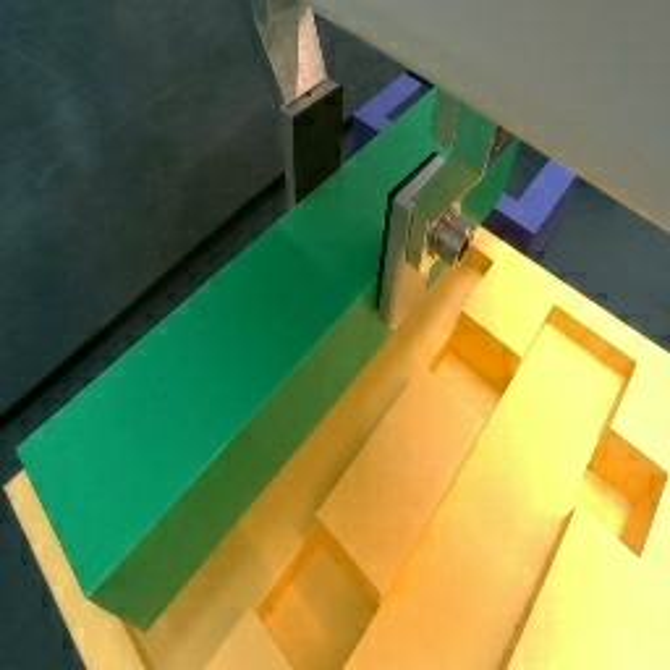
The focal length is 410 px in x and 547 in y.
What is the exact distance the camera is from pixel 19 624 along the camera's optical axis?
0.190 metres

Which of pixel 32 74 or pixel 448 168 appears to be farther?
pixel 32 74

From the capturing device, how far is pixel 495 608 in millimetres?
149

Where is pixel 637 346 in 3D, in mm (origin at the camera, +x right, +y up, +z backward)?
(144, -3, -189)

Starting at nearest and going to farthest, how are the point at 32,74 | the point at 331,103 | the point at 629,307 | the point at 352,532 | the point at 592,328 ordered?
the point at 331,103 < the point at 352,532 < the point at 592,328 < the point at 32,74 < the point at 629,307

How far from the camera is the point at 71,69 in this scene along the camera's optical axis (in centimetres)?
25.1

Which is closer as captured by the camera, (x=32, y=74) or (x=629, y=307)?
(x=32, y=74)

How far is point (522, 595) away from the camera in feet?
0.496

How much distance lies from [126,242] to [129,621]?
8.27 inches

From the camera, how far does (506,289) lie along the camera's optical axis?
0.207 metres

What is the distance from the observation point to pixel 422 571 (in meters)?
0.156

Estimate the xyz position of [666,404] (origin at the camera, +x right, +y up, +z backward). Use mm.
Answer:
(146, -21, -175)

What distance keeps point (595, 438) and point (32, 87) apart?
1.089 feet

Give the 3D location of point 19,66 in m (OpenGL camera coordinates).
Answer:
(-0.179, 0.119, -0.237)

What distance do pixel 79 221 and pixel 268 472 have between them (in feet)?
0.669

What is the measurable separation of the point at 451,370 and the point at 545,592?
89mm

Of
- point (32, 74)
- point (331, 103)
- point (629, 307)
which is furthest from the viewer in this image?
point (629, 307)

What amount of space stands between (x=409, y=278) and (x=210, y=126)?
0.229 m

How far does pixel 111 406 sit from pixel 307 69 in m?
0.094

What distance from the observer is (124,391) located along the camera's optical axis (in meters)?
0.106

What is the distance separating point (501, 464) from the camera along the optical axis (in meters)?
0.174

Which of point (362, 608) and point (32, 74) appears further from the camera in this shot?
point (32, 74)

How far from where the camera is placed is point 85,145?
25.5 cm
